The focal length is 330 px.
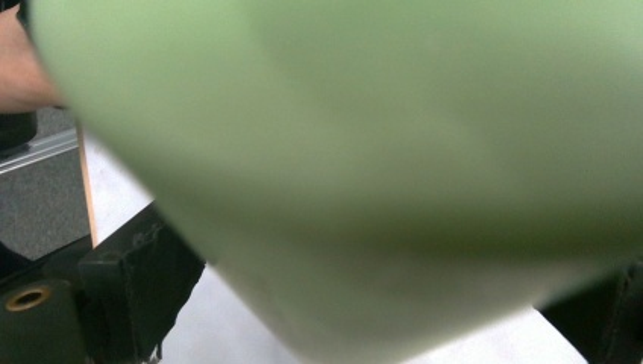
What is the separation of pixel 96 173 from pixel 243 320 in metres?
0.163

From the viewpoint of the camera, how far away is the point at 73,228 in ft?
3.116

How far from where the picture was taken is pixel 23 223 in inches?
37.62

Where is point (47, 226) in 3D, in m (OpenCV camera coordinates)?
(-0.793, 0.131, 0.950)

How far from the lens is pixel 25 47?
194 mm

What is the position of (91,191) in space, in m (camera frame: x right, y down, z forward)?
(-0.167, 0.007, 0.238)

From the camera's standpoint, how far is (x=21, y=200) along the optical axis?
999 millimetres

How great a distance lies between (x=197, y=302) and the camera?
0.192 m

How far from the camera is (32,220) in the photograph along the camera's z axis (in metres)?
0.960

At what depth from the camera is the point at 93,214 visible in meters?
0.228

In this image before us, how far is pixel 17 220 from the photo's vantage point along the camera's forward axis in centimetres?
96.0

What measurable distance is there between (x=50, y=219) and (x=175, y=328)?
105.8cm

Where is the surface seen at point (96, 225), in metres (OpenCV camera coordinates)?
(-0.152, 0.030, 0.222)

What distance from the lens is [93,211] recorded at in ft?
0.750
